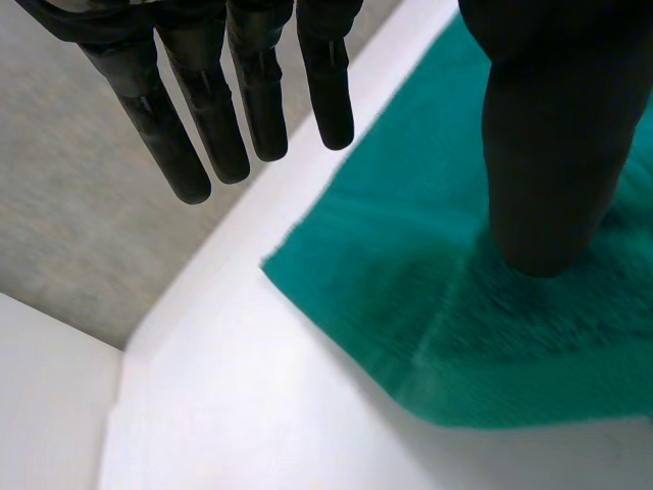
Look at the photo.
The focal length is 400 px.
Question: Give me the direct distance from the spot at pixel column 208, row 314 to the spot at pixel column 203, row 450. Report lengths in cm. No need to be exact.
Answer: 17 cm.

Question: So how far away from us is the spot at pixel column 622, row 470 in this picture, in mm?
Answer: 117 mm.

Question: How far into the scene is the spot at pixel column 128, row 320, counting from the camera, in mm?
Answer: 618 mm.

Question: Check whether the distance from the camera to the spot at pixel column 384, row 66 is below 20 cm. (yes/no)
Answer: No.

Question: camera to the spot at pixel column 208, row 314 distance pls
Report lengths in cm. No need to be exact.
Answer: 42 cm.

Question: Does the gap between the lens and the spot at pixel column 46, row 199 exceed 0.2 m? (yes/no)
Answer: Yes.

